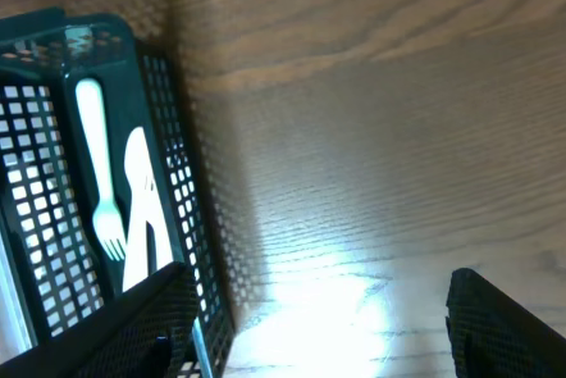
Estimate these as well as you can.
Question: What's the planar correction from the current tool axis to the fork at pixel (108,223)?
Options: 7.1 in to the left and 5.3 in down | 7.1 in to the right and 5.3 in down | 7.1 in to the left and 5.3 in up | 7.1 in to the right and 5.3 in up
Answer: 7.1 in to the left and 5.3 in down

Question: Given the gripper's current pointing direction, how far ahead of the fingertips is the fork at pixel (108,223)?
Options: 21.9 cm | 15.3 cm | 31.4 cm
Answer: 21.9 cm

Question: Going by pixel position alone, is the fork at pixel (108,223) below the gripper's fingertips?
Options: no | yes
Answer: no

